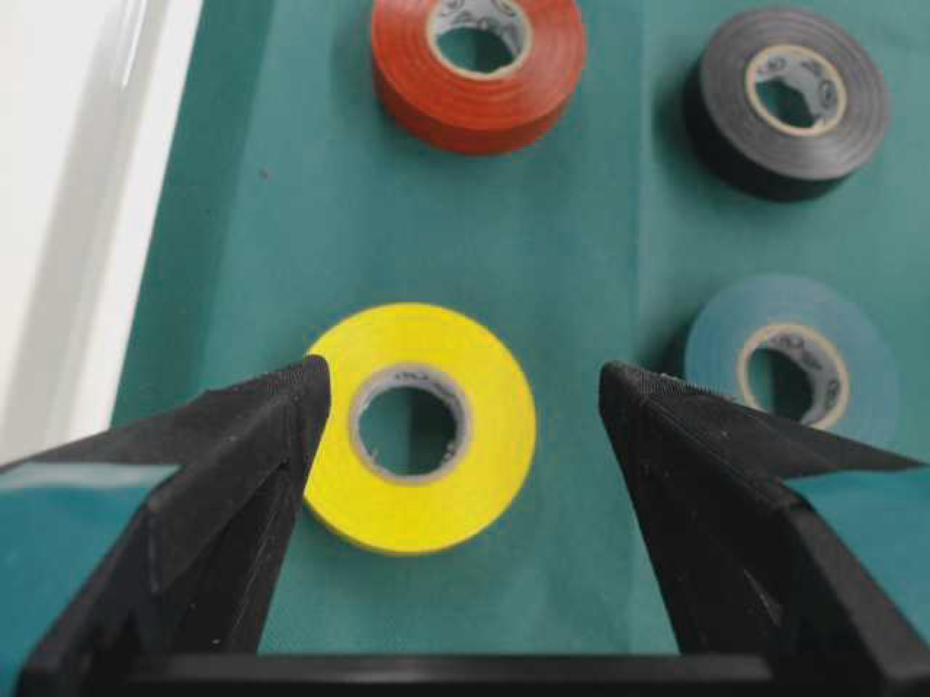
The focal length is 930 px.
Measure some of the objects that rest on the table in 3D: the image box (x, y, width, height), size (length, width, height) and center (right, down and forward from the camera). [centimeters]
black tape roll: [684, 9, 205, 191]; [6.9, 6.7, 2.0]; [11.3, -8.6, 33.3] cm

